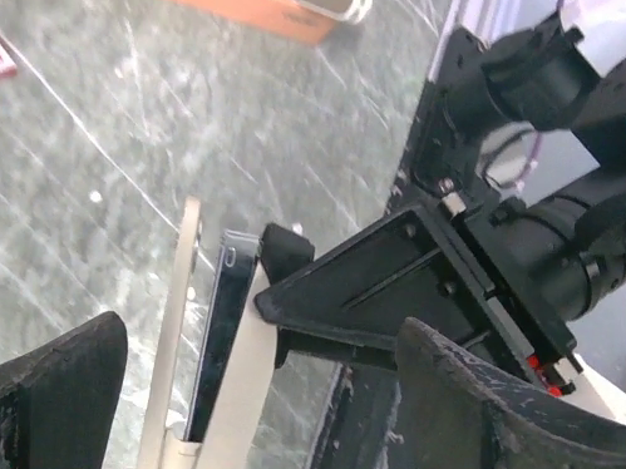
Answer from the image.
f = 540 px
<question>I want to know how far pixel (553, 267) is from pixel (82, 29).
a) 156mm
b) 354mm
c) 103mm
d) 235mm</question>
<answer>b</answer>
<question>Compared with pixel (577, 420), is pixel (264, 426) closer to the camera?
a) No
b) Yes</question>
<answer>a</answer>
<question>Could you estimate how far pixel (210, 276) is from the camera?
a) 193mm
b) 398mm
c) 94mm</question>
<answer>b</answer>
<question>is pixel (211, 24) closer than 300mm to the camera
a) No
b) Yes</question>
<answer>a</answer>
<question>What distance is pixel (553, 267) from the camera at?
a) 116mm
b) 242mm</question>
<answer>b</answer>
